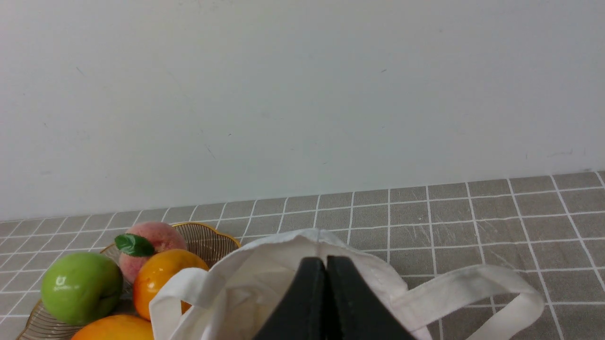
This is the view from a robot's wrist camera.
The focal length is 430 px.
1. How far does the spot at column 361, row 176 lie from the point of view of this shot? I need it in cm. Digits only.
59.3
2. How far does the spot at column 339, row 94 lie from the point of view of this shot? I need it in cm. Digits only.
51.0
3. How far does the spot at column 68, row 283 lie from the point of view of this shot? I need it in cm. Digits only.
39.1
